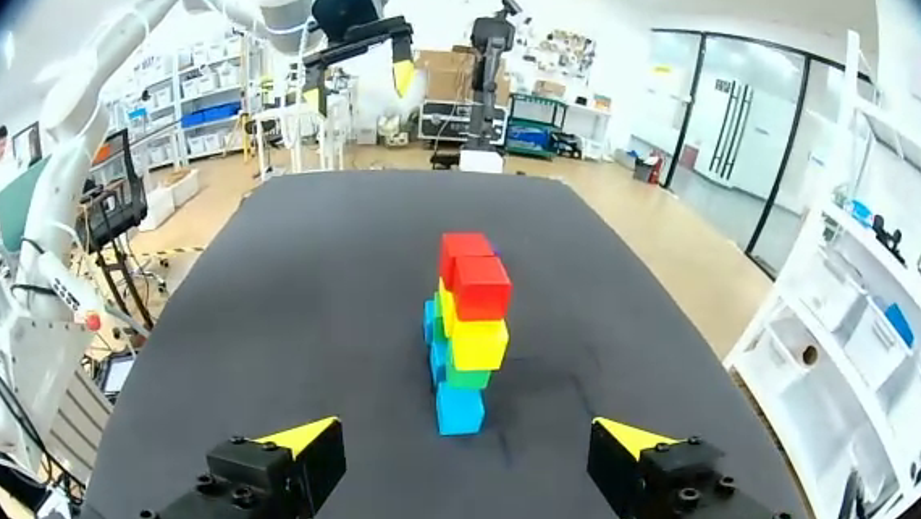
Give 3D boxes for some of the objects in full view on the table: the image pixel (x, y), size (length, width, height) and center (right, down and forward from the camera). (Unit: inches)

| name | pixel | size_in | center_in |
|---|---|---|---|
| blue cube | [459, 411] | [1.3, 1.0, 1.3] | [-0.1, 4.4, 9.2] |

